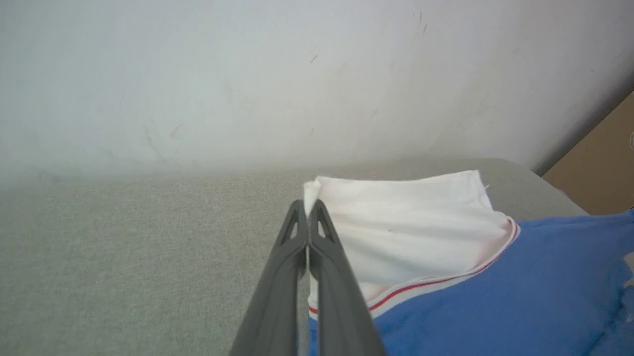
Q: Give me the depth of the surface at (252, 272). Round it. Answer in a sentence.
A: The surface at (252, 272) has a depth from the camera of 22 cm.
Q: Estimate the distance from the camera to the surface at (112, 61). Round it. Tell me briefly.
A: The surface at (112, 61) is at a depth of 29 cm.
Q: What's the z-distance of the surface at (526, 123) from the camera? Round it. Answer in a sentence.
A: The z-distance from the camera to the surface at (526, 123) is 70 cm.
